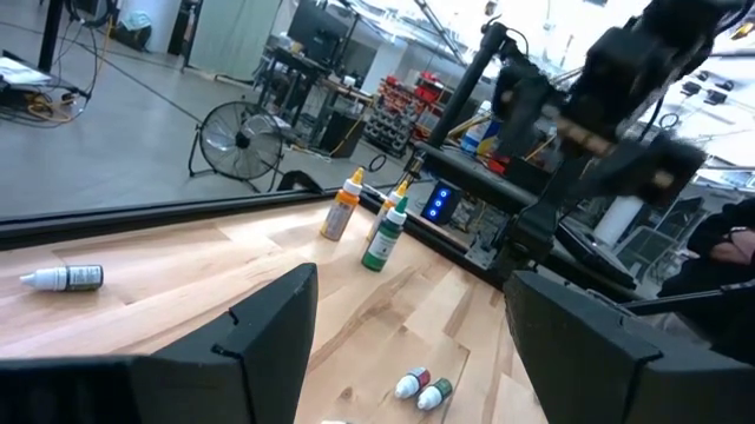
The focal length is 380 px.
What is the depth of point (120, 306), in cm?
31.6
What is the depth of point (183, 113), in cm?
382.7
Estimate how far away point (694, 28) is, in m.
0.31
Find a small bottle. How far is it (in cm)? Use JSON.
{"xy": [64, 278], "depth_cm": 29.7}
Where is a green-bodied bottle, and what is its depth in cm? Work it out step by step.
Pixel: (392, 224)
Edges: (369, 269), (406, 197)
Span in the image = sqrt((406 - 369)^2 + (269 - 197)^2) = 81 px
True span: about 12.3 cm
Depth = focal length * true span / span in the image = 380 * 12.3 / 81 = 57.7 cm
